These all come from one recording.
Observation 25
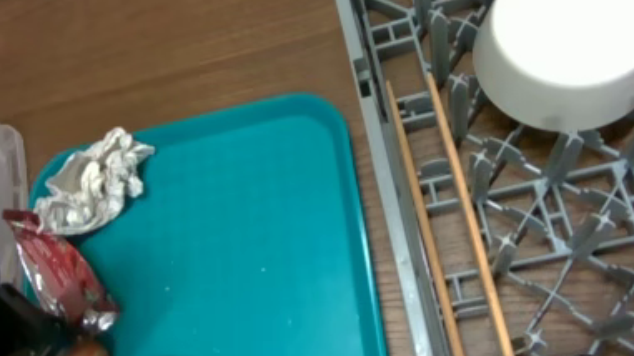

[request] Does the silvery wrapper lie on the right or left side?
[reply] left
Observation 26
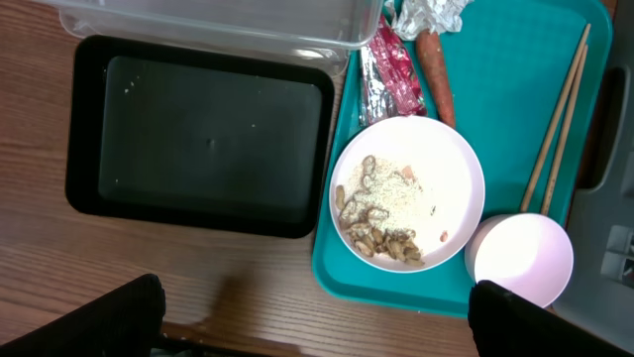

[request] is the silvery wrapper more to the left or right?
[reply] right
